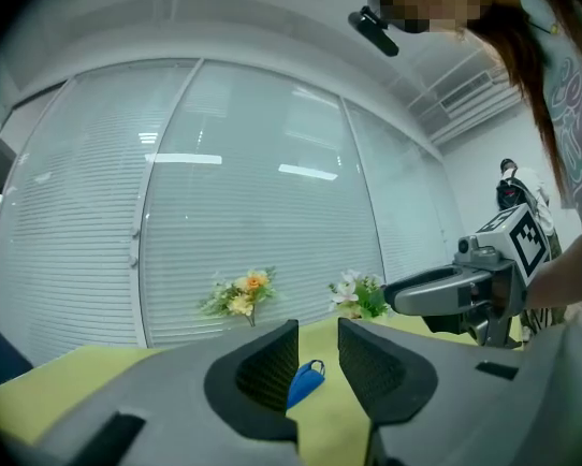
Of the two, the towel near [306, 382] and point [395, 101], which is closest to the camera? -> towel near [306, 382]
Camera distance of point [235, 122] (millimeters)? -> 702
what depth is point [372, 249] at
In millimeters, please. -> 785
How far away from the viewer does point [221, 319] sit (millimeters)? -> 496
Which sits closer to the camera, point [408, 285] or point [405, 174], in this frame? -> point [408, 285]
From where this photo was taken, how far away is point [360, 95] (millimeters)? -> 1225
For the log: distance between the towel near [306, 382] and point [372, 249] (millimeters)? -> 715
